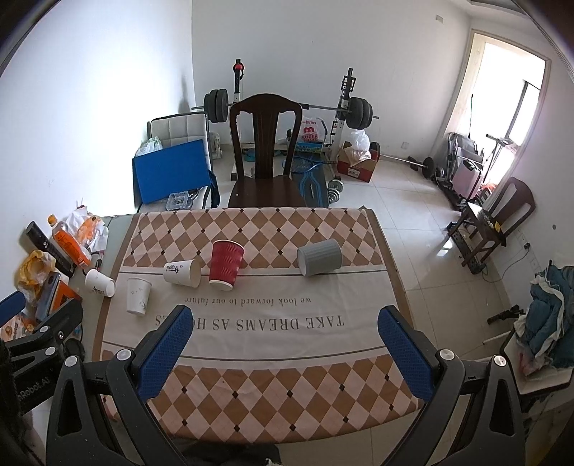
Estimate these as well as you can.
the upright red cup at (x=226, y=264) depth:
531 millimeters
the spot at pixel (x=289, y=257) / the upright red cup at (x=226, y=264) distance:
193 millimeters
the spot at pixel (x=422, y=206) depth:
2033 millimeters
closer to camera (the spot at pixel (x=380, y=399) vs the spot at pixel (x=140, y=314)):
the spot at pixel (x=380, y=399)
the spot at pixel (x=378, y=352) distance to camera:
477 millimeters
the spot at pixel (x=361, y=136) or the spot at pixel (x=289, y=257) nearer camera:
the spot at pixel (x=289, y=257)
